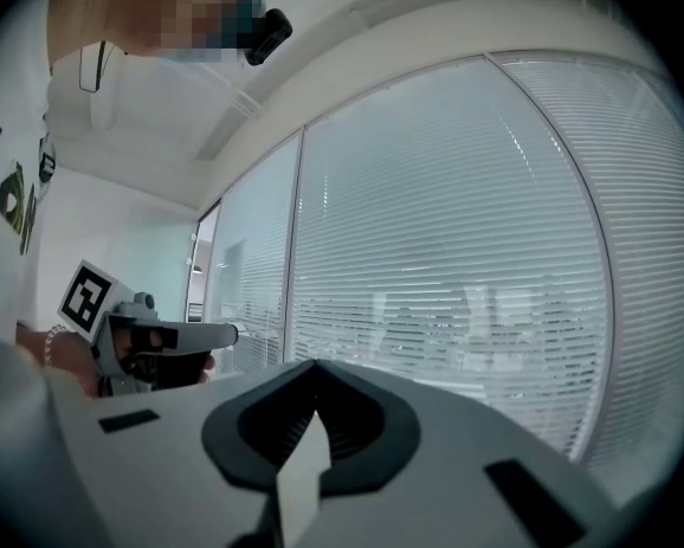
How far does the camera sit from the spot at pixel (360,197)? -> Its depth is about 64.8 cm.
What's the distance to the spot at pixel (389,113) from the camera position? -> The depth is 62.2 cm.
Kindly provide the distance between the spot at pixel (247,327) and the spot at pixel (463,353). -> Best guess: 97.6 cm.
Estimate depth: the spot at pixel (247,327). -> Approximately 89.4 cm.
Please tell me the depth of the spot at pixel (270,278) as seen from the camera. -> 84.6 cm.
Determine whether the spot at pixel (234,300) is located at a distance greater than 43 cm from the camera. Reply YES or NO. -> YES
